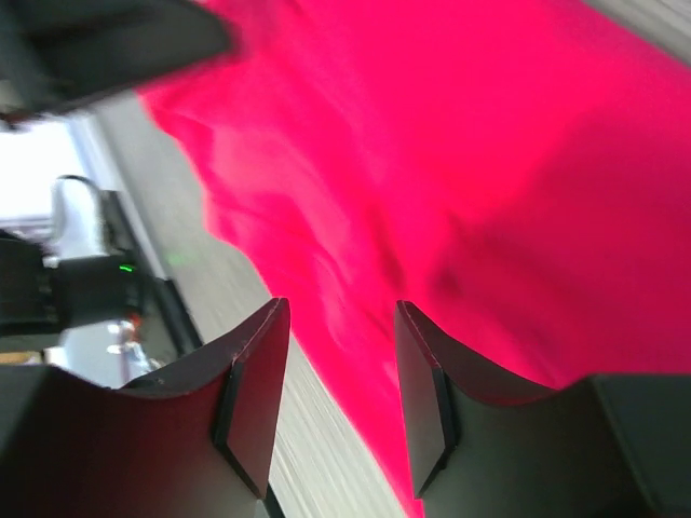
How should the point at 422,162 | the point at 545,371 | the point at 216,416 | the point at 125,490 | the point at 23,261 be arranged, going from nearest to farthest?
the point at 125,490 → the point at 216,416 → the point at 545,371 → the point at 422,162 → the point at 23,261

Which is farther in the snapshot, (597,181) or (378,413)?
(378,413)

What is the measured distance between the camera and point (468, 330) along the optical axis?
16.0 cm

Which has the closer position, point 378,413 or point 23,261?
point 378,413

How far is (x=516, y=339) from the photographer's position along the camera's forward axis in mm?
147

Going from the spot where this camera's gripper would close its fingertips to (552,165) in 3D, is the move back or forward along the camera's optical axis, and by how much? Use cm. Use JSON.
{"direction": "back", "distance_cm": 2.0}

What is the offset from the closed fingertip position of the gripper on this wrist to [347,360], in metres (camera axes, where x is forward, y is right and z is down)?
(0.057, 0.003, 0.032)

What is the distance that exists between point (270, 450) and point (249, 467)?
0.088ft

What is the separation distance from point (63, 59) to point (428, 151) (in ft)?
0.43

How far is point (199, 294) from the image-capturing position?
0.32 metres

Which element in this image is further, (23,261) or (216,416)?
(23,261)

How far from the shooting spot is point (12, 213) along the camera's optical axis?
61.1 centimetres

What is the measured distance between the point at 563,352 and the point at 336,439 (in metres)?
0.14

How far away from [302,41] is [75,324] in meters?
0.30

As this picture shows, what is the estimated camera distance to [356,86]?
0.18 meters

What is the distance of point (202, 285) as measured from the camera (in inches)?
12.15

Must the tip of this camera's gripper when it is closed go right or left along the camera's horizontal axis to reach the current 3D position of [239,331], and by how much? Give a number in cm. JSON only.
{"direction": "left", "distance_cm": 2.5}

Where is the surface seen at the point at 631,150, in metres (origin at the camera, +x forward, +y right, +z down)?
(0.112, 0.076, -0.029)

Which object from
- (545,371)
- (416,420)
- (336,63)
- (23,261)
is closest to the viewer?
(416,420)

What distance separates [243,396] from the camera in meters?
0.08

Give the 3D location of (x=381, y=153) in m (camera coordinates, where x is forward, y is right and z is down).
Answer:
(0.176, 0.014, -0.044)

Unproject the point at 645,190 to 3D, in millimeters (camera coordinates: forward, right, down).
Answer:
(112, 80, -18)

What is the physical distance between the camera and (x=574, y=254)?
5.05 inches

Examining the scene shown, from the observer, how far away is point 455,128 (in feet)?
0.50

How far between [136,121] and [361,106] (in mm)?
257

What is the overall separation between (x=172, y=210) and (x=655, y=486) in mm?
341

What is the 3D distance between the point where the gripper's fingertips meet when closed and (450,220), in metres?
0.05
